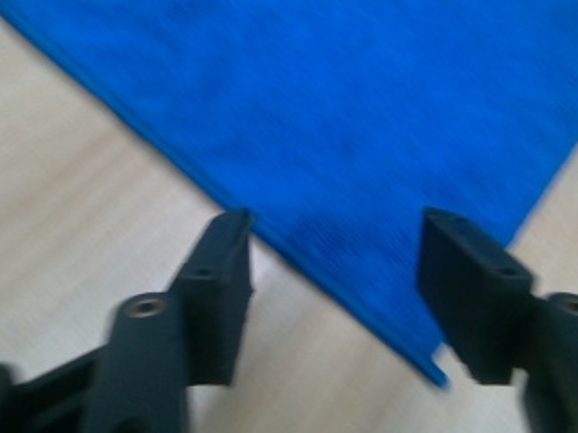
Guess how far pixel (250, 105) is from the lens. 16.7 centimetres
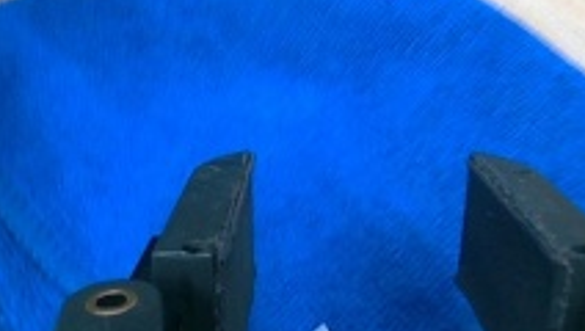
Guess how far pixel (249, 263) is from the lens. 9.2 centimetres
